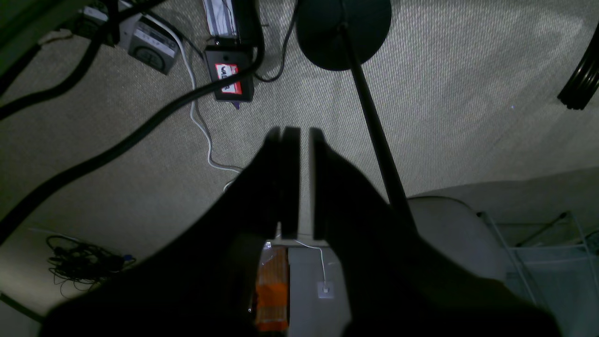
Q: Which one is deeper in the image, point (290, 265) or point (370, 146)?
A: Point (290, 265).
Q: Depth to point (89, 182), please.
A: Roughly 102.5 centimeters.
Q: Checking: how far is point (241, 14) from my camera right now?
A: Roughly 50.9 centimeters.
